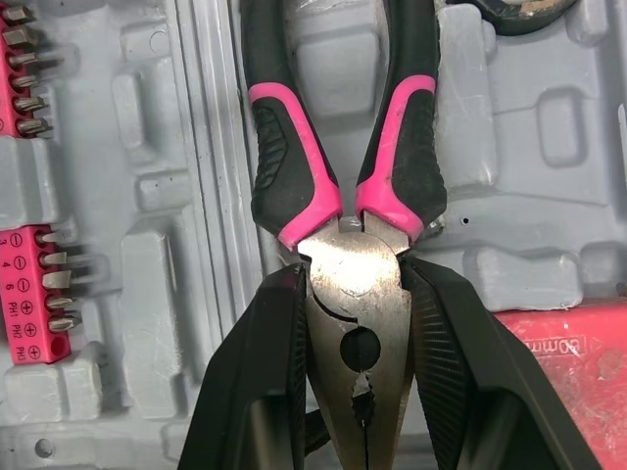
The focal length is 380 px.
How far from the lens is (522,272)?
11.2 cm

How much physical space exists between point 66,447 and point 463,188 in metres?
0.17

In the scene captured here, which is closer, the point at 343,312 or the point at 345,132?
the point at 343,312

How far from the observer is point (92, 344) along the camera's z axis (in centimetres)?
13.3

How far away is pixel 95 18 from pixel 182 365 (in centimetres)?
12.5

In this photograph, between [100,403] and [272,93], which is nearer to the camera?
[272,93]

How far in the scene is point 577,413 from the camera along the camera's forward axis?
0.11 m

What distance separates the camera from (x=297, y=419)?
0.208 feet

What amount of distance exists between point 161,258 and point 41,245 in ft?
0.15

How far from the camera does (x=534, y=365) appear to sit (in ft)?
0.20

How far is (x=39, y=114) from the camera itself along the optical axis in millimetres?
137

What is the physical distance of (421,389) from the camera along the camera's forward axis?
83 mm

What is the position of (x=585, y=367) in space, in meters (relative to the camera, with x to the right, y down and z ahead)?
(0.075, 0.037, 0.107)

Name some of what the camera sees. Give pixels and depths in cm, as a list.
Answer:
- red tape measure (558, 372): 10.7 cm

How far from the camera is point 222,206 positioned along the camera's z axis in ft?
0.40

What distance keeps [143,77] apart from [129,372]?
10.0 centimetres

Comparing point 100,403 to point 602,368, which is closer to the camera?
point 602,368

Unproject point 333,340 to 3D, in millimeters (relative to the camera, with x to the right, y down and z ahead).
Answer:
(4, 23, 85)
